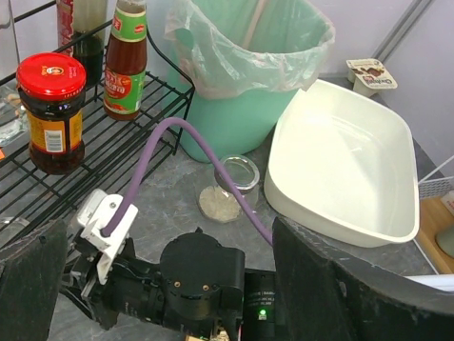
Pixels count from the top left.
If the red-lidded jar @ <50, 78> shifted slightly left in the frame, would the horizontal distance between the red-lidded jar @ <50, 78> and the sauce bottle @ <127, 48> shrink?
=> No.
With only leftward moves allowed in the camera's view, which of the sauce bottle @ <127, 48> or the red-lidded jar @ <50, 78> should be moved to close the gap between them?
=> The sauce bottle.
